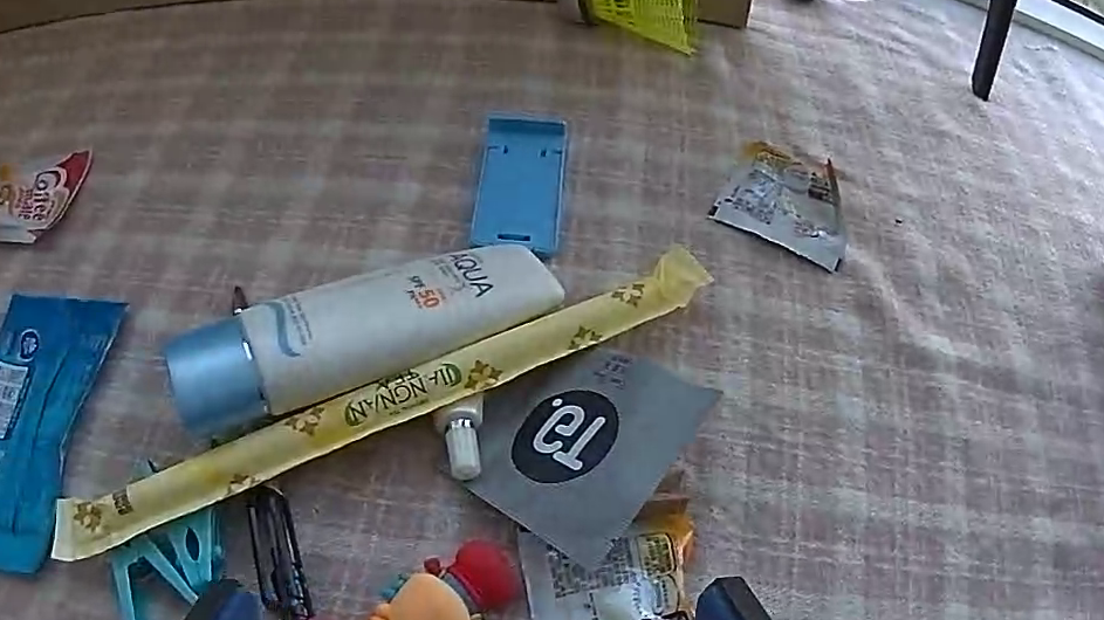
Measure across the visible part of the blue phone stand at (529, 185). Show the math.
Actual span: about 3.8 cm
Opposite edges: (477, 178), (565, 191)
Span in the image = sqrt((565 - 477)^2 + (191 - 178)^2) = 89 px
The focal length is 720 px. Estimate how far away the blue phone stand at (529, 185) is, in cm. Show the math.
Depth = focal length * actual span / span in the image = 720 * 3.8 / 89 = 30.7 cm
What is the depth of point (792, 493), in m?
0.236
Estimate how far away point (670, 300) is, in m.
0.257
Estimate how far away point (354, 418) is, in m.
0.231
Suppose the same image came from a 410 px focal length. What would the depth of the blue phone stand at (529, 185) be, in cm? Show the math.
Depth = focal length * actual span / span in the image = 410 * 3.8 / 89 = 17.5 cm
